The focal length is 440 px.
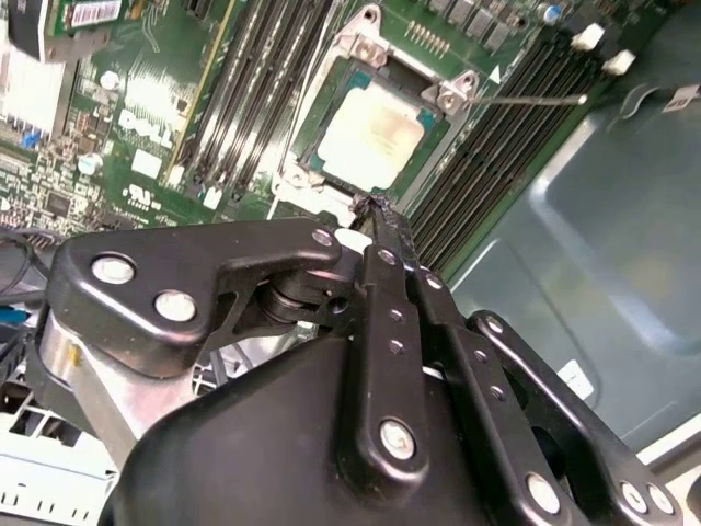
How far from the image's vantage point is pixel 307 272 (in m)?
0.111

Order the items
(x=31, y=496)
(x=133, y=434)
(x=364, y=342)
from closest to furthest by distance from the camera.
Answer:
(x=133, y=434) → (x=364, y=342) → (x=31, y=496)

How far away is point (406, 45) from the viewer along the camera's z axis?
0.657ft

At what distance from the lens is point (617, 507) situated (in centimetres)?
8.0

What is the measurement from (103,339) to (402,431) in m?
0.049

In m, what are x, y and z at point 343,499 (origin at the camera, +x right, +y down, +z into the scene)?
(-0.001, 0.033, 0.060)

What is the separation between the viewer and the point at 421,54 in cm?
20.2

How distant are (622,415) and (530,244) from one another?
0.098 meters

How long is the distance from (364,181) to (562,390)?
0.147m

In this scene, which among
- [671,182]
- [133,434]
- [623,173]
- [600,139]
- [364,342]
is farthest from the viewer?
[600,139]

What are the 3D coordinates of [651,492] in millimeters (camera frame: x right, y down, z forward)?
(62, 48, 88)

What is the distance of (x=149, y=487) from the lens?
0.050 metres

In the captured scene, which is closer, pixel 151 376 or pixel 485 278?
pixel 151 376

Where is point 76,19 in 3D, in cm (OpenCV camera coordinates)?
(-8.8, -7.7, 13.8)

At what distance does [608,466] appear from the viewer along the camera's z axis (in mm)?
88

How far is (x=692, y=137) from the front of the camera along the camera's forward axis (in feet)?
0.552

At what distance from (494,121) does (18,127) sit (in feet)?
0.784

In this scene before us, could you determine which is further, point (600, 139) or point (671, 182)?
point (600, 139)

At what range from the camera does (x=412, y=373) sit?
0.080 m

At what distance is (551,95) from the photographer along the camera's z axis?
0.210m

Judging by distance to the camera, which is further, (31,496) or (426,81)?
(31,496)

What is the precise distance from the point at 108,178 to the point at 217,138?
0.066 metres

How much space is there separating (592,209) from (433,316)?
0.131m
